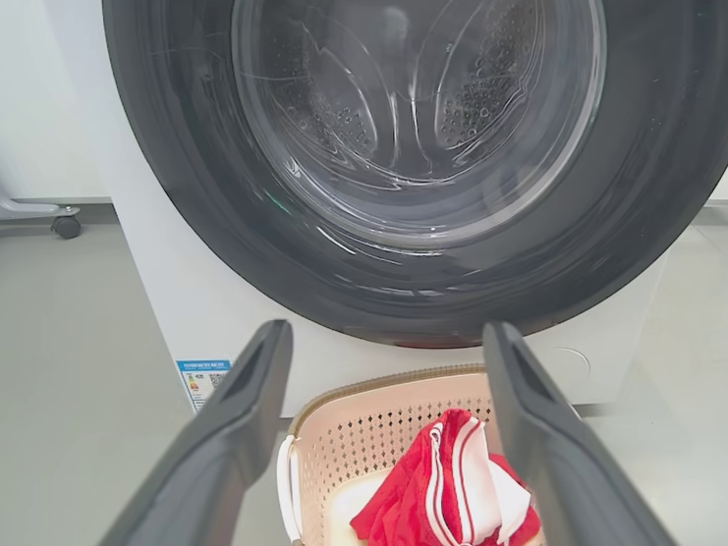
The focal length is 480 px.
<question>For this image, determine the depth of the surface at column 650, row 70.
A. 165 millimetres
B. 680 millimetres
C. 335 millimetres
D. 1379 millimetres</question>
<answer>C</answer>
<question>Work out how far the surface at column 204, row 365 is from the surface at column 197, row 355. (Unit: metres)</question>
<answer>0.017 metres.</answer>
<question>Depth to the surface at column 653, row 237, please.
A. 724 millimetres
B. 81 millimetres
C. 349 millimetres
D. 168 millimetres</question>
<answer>C</answer>
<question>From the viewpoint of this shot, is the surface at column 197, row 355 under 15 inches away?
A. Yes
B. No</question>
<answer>B</answer>
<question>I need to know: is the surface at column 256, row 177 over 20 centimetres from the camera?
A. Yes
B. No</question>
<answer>A</answer>
